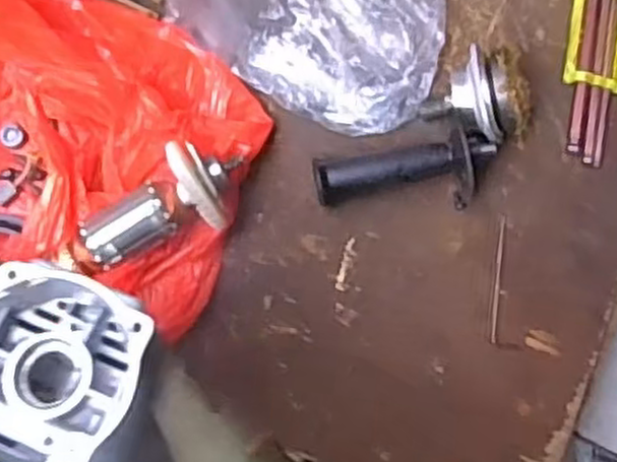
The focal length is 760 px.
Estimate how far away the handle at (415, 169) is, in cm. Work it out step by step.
Endpoints: (312, 162), (488, 162)
True span ≈ 12.4 cm
Span in the image = 488 − 312 = 176 px
Depth = focal length × true span ÷ span in the image = 760 × 12.4 ÷ 176 = 53.5 cm
